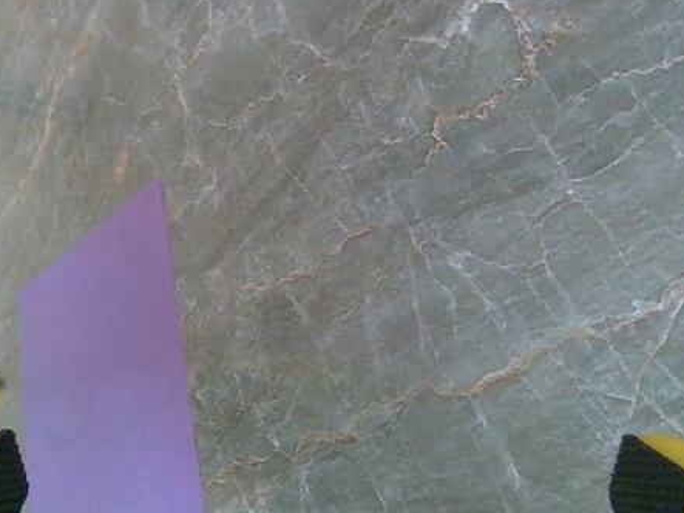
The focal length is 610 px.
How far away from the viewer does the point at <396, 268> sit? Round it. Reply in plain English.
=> From the lens, the point at <396, 268> is about 18 centimeters away.
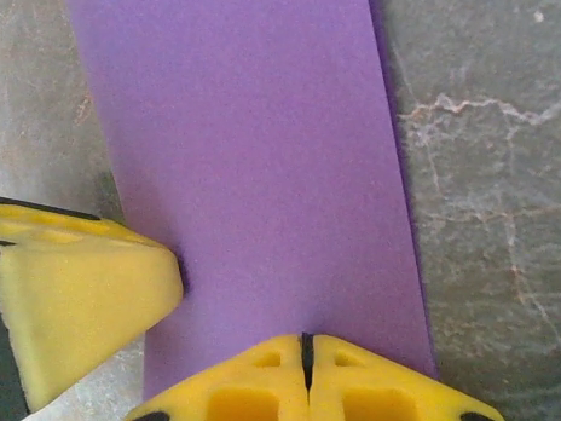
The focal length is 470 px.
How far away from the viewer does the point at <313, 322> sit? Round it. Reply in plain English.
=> From the lens, the point at <313, 322> is about 9 centimeters away.
